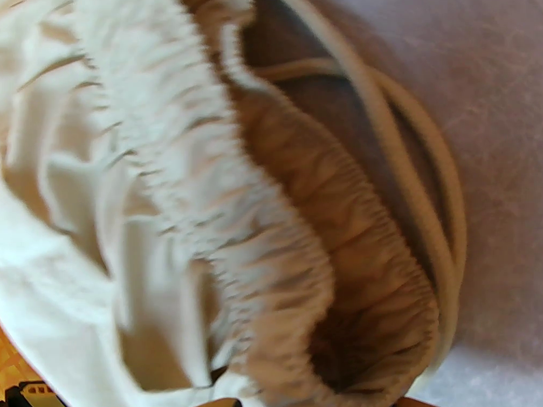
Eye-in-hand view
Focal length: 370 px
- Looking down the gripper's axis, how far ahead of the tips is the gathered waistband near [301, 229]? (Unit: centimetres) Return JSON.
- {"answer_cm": 1.8}
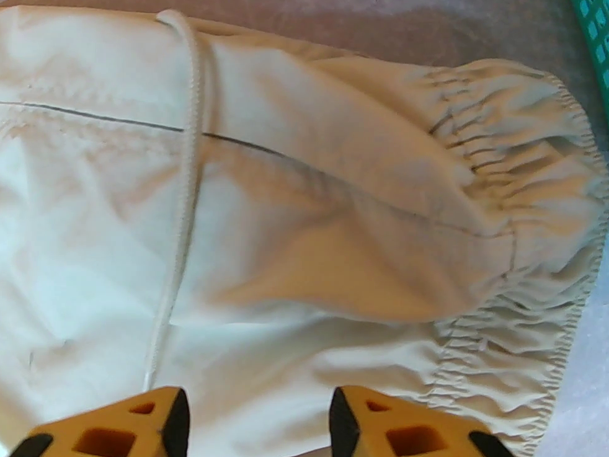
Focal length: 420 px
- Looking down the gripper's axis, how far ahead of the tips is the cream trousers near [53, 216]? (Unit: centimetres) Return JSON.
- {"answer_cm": 8.3}
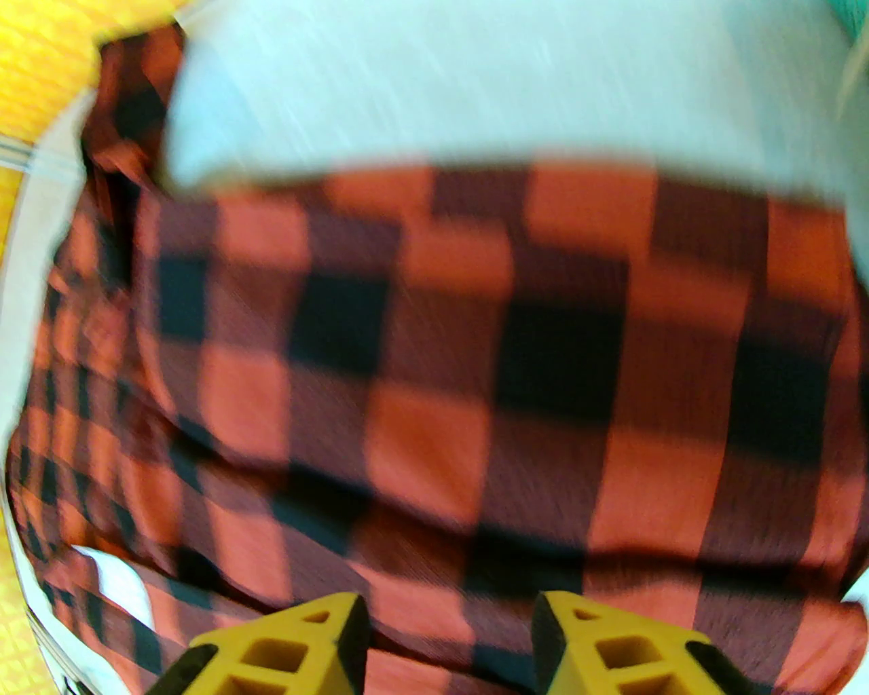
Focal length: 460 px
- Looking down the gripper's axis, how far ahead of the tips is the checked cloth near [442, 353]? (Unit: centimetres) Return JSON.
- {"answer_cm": 7.3}
